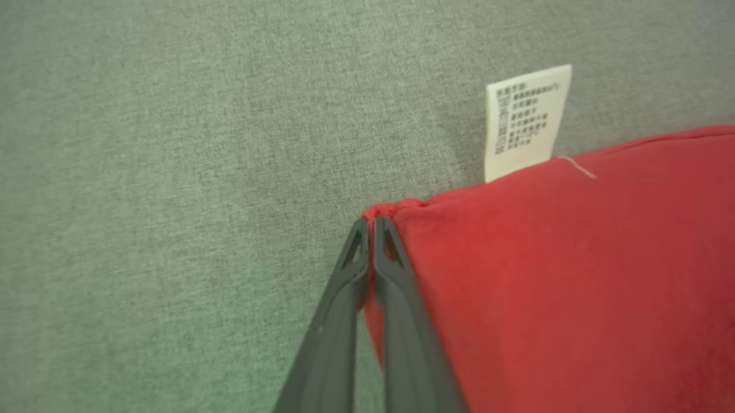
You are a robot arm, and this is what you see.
(1) Depth reading at the spot at [430, 66]?
A: 25 mm
B: 54 mm
C: 252 mm
D: 117 mm
Solution: D
(2) Looking at this photo, what's the depth of the spot at [265, 302]?
A: 180 mm
B: 55 mm
C: 99 mm
Solution: C
(3) How far does the spot at [506, 379] lie from the point of view of this shot?
A: 160 mm
B: 89 mm
Solution: B
(4) please estimate depth for the spot at [236, 109]
A: 109 mm
B: 31 mm
C: 59 mm
D: 205 mm
Solution: A
(5) The spot at [301, 224] — depth?
A: 159 mm
B: 67 mm
C: 103 mm
D: 44 mm
Solution: C
(6) Q: distance between the spot at [430, 66] and the spot at [506, 379]?
A: 325 mm
B: 75 mm
C: 199 mm
D: 122 mm
Solution: D
